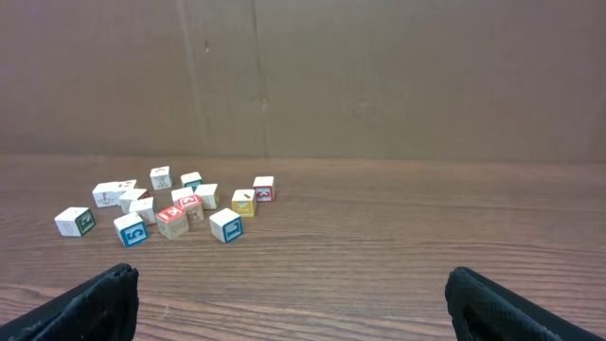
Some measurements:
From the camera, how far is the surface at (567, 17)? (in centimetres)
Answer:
46.8cm
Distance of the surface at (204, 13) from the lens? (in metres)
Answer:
0.545m
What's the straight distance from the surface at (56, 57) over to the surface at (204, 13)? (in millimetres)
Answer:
352mm
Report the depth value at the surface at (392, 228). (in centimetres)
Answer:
41.1cm
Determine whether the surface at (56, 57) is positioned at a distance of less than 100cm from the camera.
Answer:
Yes
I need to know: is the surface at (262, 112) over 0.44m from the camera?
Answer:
Yes
